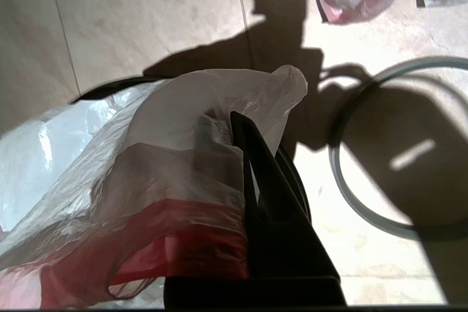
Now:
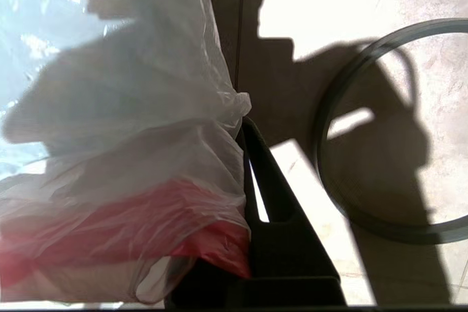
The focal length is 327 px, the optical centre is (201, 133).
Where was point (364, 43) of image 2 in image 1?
[352, 89]
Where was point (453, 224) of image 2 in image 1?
out of view
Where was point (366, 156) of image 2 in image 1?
[379, 173]
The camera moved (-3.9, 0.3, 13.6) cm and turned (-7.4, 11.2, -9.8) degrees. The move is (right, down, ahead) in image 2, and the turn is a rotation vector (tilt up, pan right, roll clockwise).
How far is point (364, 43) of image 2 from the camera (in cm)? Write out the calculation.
Match in image 1: (352, 89)
Lens distortion: small
Corrected for the turn = (352, 89) rotated by (7.4, -11.2, 9.8) degrees = (291, 70)
Parallax in x = 291 - 364 = -73 px
Pixels from centre = 291 - 201 = 90 px
Depth = (focal length * move right - pixels from centre * move ahead) / parallax = (327 * (-3.9) - 90 * 13.6) / (-73) = (-1275.3 - 1224) / (-73) = -2499.3 / (-73) = 34.2 cm
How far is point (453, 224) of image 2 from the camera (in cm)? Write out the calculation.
Match in image 1: out of view, so can't triangulate
Depth ≈ 38.7 cm
